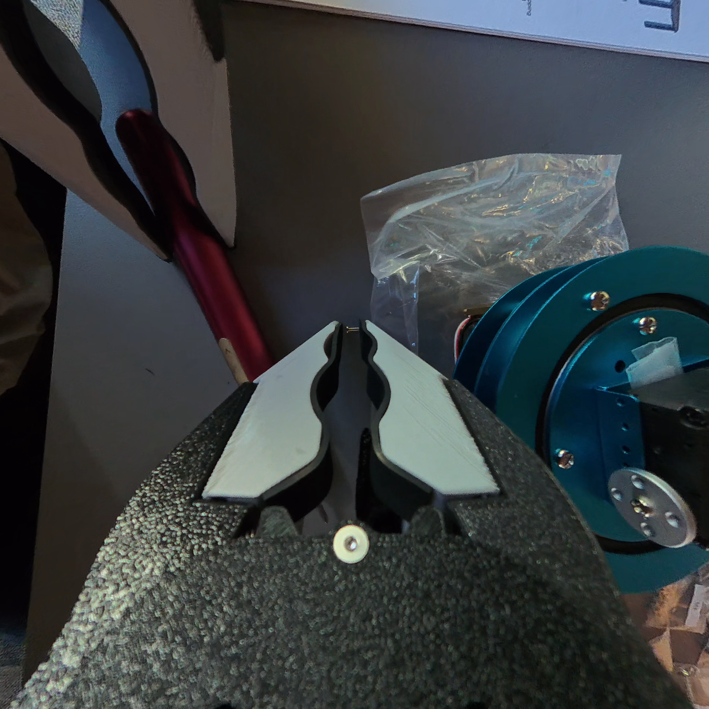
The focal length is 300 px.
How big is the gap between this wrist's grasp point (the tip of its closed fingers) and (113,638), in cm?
12.8

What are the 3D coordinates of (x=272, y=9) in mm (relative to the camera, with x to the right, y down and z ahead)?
(-38, -160, 138)

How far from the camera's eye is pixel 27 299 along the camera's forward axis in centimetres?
24.7

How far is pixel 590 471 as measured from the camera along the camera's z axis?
98 mm

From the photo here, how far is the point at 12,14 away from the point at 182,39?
4.3cm

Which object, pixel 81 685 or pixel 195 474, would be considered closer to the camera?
pixel 81 685

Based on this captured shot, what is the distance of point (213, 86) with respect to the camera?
3.59 inches

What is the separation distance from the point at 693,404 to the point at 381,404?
80 millimetres

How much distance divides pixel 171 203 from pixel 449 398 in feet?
0.440

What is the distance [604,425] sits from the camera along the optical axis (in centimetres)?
9.4

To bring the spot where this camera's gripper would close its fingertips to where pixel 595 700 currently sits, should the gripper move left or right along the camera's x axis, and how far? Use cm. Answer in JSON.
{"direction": "right", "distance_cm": 3.1}

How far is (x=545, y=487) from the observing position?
0.211ft

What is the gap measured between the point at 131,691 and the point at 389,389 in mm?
74

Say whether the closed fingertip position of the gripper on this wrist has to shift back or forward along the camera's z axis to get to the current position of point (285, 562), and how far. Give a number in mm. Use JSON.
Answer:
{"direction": "back", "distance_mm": 103}

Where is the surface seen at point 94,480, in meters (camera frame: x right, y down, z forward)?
(-0.125, 0.061, 0.143)

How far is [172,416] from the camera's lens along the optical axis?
14.6 centimetres

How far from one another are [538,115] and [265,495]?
0.738 feet

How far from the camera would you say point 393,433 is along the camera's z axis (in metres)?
0.077

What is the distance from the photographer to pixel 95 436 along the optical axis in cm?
14.1

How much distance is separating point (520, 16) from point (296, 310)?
19.4 centimetres

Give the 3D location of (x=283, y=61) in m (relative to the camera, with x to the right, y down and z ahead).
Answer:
(-0.034, -0.139, 0.140)

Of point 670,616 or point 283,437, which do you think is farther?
point 670,616

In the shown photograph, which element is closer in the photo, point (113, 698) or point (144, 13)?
point (113, 698)

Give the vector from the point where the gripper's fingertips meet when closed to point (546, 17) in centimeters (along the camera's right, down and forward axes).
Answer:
(10.3, -16.5, 0.6)

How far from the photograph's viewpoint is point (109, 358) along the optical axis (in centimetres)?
14.0

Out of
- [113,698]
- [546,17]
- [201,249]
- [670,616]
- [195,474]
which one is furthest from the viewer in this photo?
[670,616]

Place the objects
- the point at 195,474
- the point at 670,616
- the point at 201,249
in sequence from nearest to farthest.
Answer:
the point at 195,474 → the point at 201,249 → the point at 670,616
